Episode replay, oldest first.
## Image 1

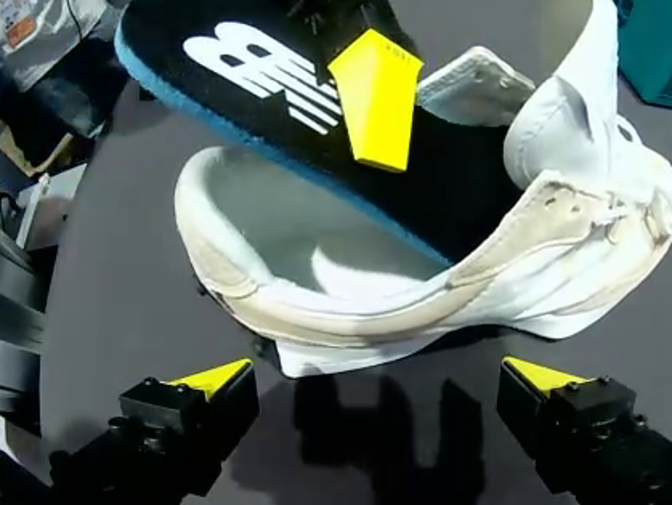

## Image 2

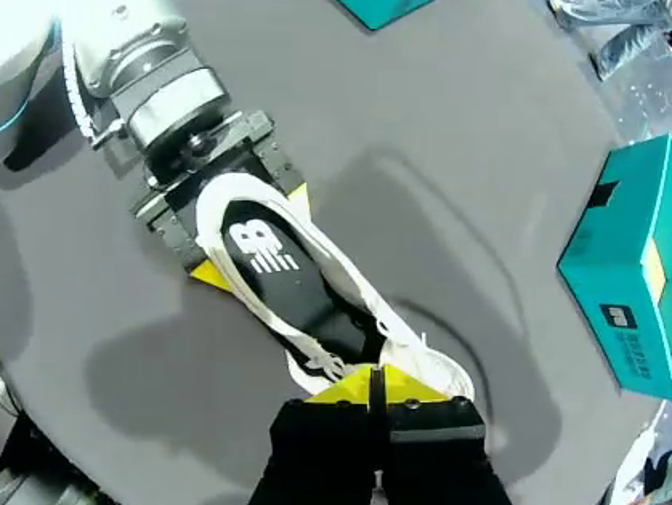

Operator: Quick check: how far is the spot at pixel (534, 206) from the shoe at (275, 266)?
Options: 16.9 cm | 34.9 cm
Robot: 34.9 cm
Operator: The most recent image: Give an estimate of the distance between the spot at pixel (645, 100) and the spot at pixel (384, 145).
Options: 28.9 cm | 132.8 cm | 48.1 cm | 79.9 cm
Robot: 79.9 cm
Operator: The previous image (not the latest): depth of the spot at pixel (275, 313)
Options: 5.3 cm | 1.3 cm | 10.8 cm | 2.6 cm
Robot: 10.8 cm
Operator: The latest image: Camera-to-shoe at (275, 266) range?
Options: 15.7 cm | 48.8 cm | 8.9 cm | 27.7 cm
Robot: 27.7 cm
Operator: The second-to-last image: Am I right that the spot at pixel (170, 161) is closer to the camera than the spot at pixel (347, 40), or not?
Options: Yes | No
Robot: No
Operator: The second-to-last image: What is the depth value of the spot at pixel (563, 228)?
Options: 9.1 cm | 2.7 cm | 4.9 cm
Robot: 9.1 cm
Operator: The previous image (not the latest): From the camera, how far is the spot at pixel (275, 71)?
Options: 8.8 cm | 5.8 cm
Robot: 8.8 cm
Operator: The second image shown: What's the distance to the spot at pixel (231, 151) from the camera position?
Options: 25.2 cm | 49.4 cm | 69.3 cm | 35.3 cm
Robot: 25.2 cm
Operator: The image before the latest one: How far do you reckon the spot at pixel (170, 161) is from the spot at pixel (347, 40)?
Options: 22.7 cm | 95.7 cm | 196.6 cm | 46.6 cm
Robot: 22.7 cm
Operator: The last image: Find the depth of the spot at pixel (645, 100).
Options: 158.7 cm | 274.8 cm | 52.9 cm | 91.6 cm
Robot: 52.9 cm
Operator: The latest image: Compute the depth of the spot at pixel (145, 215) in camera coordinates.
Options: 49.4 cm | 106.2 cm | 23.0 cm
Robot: 23.0 cm
